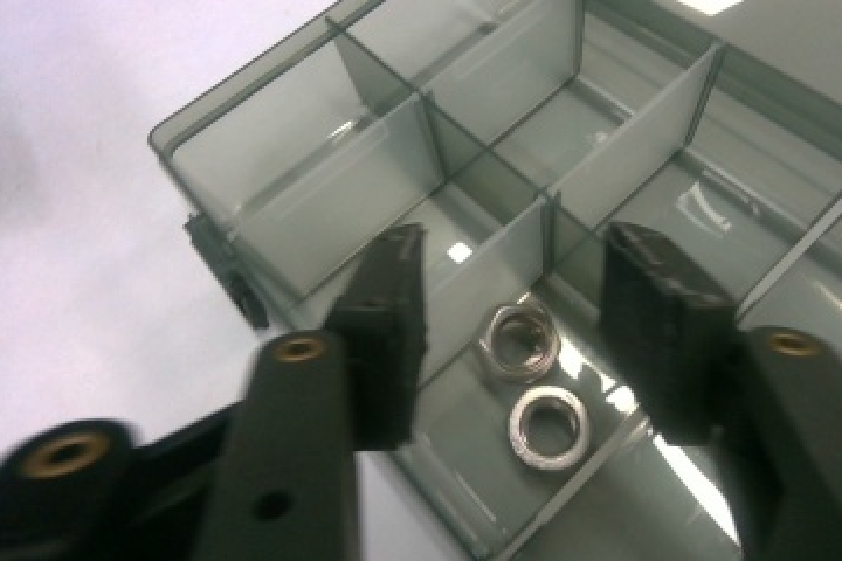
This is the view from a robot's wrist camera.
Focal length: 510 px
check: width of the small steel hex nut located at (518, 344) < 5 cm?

yes

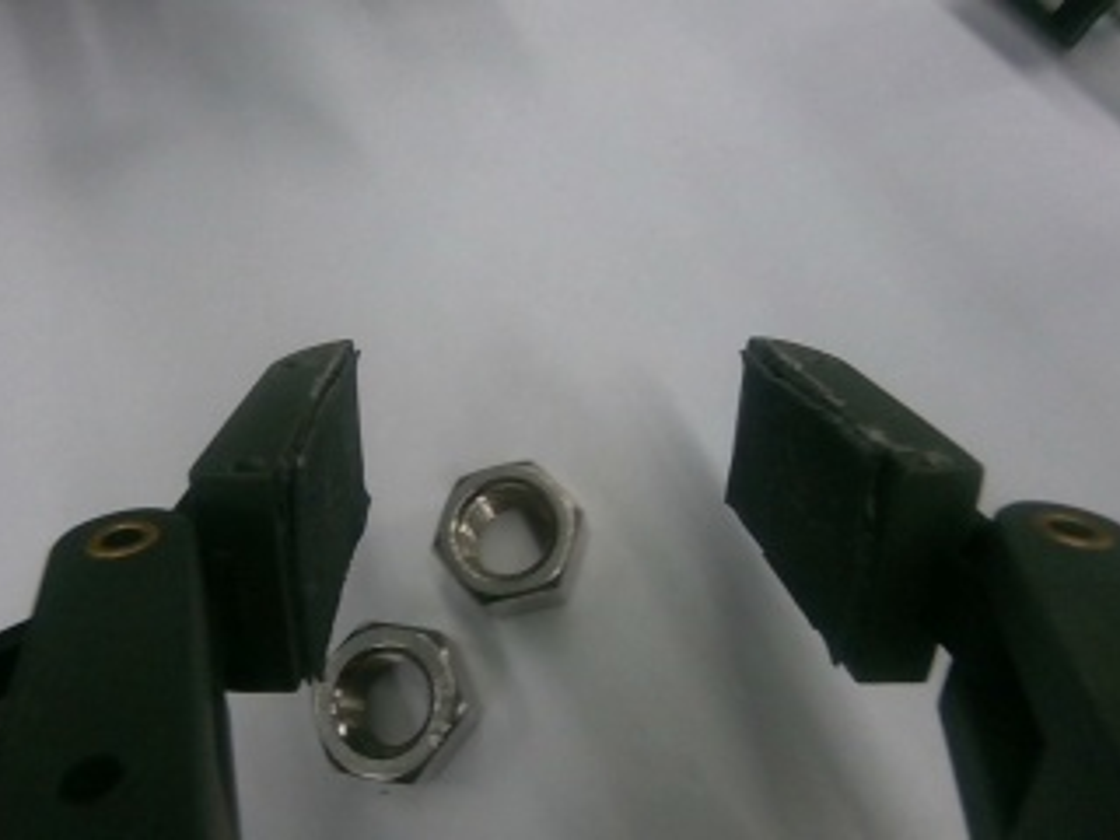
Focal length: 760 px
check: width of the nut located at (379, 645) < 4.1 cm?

yes

